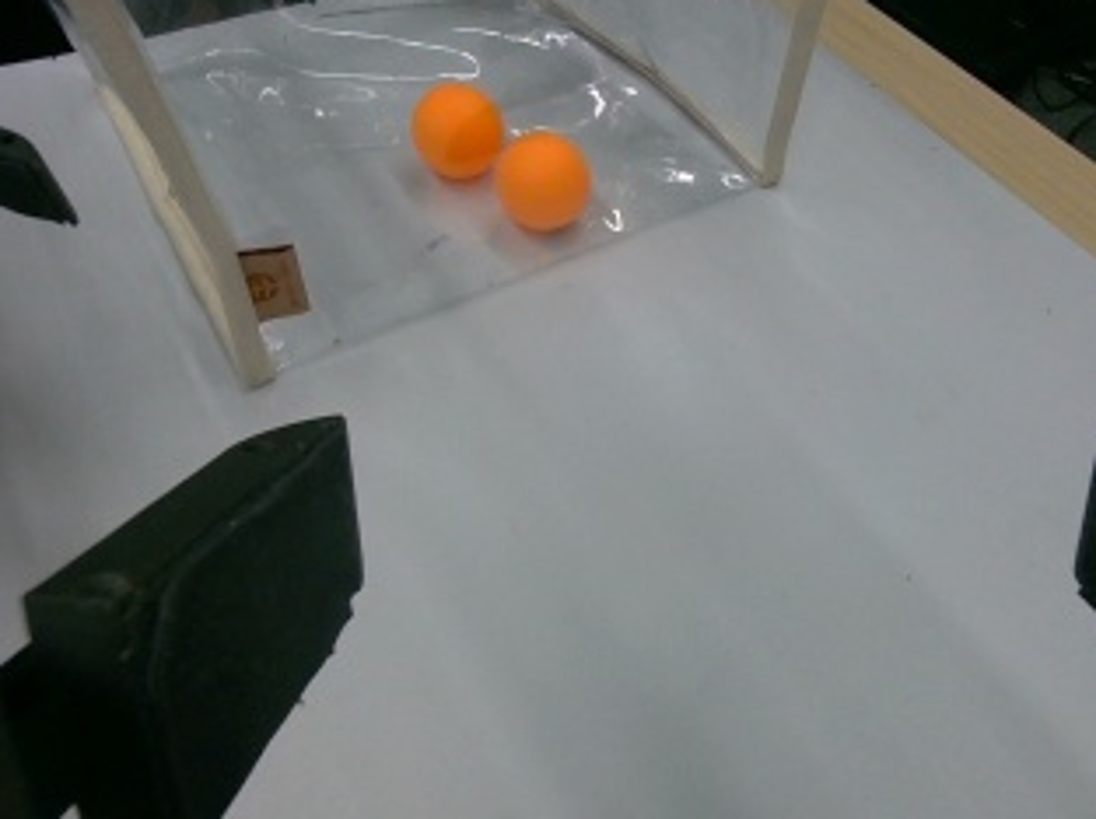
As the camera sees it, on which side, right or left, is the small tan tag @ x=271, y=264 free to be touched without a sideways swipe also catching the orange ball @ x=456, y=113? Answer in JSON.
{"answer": "left"}
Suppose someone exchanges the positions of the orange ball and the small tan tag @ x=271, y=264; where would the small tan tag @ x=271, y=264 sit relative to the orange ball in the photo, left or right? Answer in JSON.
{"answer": "right"}
